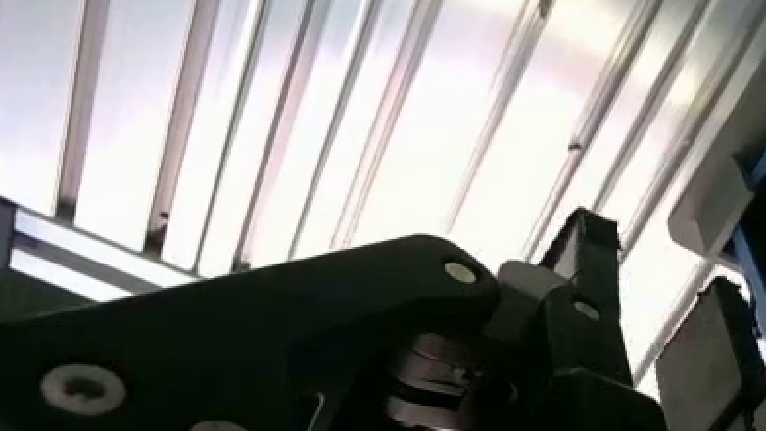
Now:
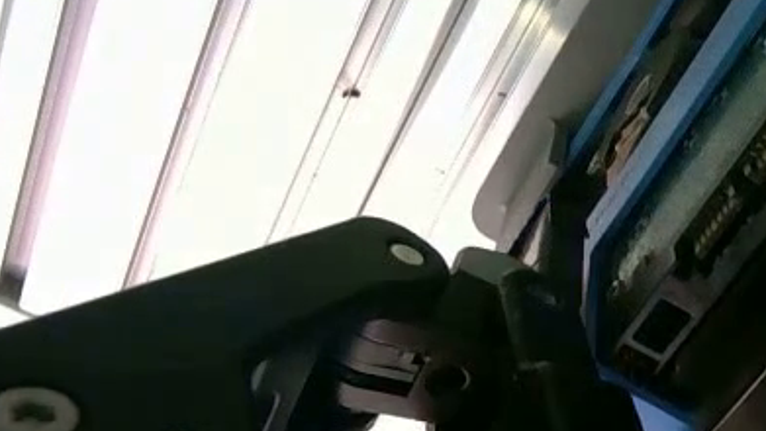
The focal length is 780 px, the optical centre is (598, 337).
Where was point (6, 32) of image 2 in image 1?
[338, 127]
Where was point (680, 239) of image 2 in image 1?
out of view
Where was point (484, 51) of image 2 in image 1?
[680, 111]
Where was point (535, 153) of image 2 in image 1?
[720, 182]
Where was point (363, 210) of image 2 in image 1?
hidden
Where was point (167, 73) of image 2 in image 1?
[448, 145]
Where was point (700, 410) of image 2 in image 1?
out of view
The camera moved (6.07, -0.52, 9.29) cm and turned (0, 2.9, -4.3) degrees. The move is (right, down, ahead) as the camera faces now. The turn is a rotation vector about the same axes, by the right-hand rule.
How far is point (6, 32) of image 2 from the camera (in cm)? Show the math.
Same point in image 1: (338, 127)
Lens distortion: too large to triangulate
Estimated depth ≈ 23.9 cm
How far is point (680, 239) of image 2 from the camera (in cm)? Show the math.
Same point in image 1: out of view, so can't triangulate
Estimated depth ≈ 11.1 cm
